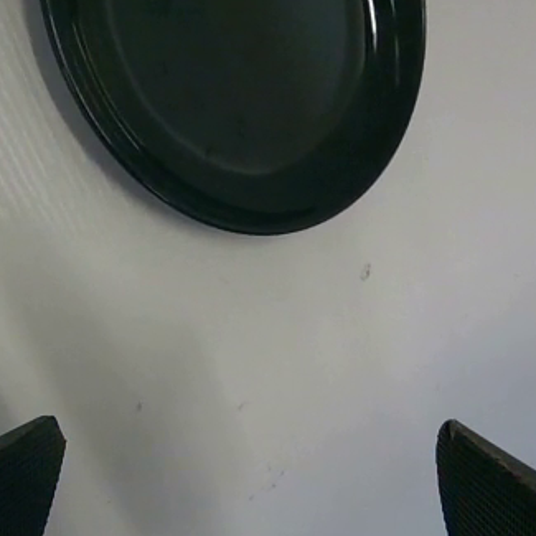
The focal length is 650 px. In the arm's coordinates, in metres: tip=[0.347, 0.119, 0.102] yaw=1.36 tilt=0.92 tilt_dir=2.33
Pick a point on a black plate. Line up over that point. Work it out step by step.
Black plate: pixel (249, 83)
Spot straight below the gripper: (97, 370)
Gap right in the image ≈ 0.055 m
Gap up in the image ≈ 0.099 m
Image right, in the arm's axes = (cos(yaw), sin(yaw)) = (cos(1.36), sin(1.36)) = (0.209, 0.978)
Image up, in the arm's axes = (-sin(yaw), cos(yaw)) = (-0.978, 0.209)
Move = gap right × image right + gap up × image up = 0.055 × (0.209, 0.978) + 0.099 × (-0.978, 0.209) = (-0.085, 0.074) m
Goal = tip + move = (0.347, 0.119) + (-0.085, 0.074) = (0.262, 0.193) m
Distance to move = √((-0.085)² + 0.074²) = 0.113 m
Lined up before moving (within 0.02 m)? 0.113 ≥ 0.02, so no
